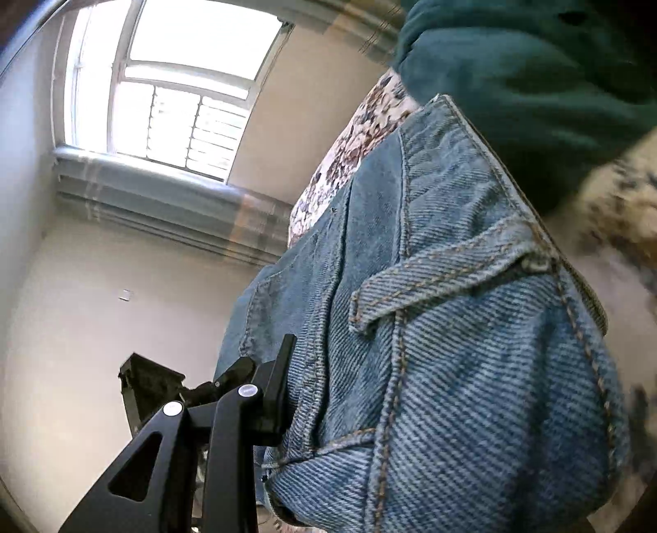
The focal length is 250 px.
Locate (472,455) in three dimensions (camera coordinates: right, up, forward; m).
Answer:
(0.033, -0.041, 0.039)

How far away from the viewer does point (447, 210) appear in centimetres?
8.6

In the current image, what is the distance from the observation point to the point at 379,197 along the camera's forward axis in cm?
12.7

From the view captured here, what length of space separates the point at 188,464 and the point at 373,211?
0.441 feet

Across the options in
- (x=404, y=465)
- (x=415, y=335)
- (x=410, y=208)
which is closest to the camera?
(x=404, y=465)

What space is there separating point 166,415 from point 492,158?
159 millimetres

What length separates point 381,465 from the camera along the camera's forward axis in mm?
50

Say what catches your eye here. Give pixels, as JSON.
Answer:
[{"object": "window", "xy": [164, 90]}]

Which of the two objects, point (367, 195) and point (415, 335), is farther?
point (367, 195)

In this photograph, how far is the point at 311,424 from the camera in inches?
2.86

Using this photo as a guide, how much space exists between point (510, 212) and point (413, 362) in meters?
0.06

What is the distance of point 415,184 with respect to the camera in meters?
0.11

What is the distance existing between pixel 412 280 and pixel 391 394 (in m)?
0.04

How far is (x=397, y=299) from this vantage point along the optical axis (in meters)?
0.08

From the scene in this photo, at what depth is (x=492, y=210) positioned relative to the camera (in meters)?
0.07

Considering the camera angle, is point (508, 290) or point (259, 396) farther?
point (259, 396)

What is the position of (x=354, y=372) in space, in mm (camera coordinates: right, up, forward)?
(8, -31, 77)

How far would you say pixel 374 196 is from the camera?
0.430 feet
